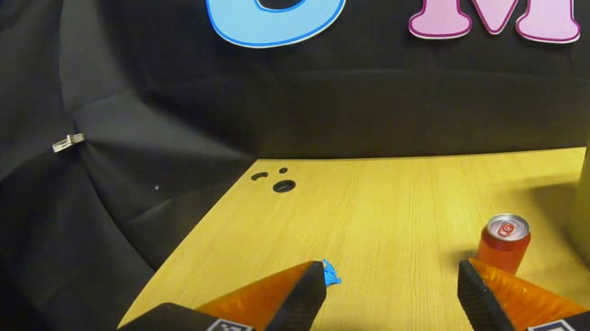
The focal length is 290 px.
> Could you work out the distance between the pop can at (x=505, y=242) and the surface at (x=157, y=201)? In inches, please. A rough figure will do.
Roughly 31 inches in a straight line.
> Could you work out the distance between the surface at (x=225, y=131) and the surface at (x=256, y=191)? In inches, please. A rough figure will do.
Roughly 7 inches in a straight line.
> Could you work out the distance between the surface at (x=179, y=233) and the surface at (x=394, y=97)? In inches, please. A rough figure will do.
Roughly 27 inches in a straight line.
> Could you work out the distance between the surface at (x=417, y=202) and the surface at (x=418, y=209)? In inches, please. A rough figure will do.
Roughly 1 inch in a straight line.
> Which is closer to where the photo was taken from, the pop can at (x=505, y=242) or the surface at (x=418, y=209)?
The pop can at (x=505, y=242) is nearer.
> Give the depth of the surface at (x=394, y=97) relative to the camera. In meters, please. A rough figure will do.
Depth: 0.53 meters.
